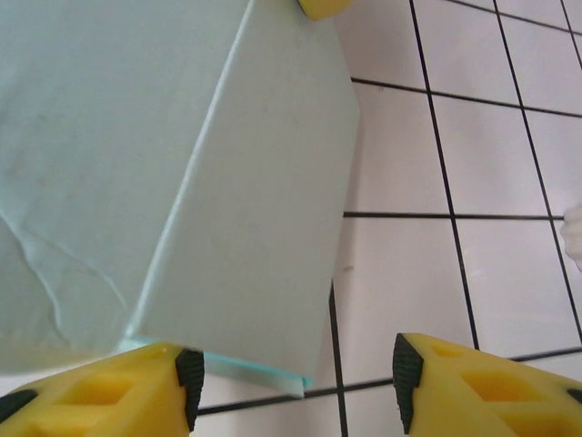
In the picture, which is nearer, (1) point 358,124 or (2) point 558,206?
(1) point 358,124

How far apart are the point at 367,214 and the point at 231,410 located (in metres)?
0.136

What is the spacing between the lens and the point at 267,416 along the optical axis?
0.180 meters

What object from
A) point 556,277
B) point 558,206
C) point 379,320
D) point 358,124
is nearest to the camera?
point 379,320

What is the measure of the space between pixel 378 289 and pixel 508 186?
149mm

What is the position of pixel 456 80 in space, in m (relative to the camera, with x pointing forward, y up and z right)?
(0.290, 0.115, 0.135)

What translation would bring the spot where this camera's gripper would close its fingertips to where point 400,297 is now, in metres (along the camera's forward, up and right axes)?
(0.129, -0.012, 0.066)

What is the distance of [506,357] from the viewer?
0.778 feet

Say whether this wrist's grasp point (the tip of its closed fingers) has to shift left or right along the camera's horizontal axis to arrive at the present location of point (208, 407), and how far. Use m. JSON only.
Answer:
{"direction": "left", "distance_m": 0.042}

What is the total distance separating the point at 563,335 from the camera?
258mm

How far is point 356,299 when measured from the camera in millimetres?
212

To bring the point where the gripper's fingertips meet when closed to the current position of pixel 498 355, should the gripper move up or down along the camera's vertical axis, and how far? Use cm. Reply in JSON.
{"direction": "down", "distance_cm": 5.4}

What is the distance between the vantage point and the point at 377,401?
20.1 cm

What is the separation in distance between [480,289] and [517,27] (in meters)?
0.263

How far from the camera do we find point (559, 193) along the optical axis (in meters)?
0.296

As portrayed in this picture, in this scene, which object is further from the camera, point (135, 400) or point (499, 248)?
point (499, 248)

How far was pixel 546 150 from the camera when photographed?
30.5 centimetres

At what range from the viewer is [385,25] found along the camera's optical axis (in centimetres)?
28.0

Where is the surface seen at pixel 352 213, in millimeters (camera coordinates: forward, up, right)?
(227, 6, 39)

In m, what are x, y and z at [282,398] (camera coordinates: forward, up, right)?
(0.185, -0.091, -0.004)

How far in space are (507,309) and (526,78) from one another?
0.214 metres

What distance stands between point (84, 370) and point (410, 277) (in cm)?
19.6

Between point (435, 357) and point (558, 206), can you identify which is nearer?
point (435, 357)

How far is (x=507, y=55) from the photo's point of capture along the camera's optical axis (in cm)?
32.4

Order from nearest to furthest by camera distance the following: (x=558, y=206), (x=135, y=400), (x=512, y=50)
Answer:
(x=135, y=400) < (x=558, y=206) < (x=512, y=50)

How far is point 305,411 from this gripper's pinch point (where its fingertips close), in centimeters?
11.4

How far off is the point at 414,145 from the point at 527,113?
0.443ft
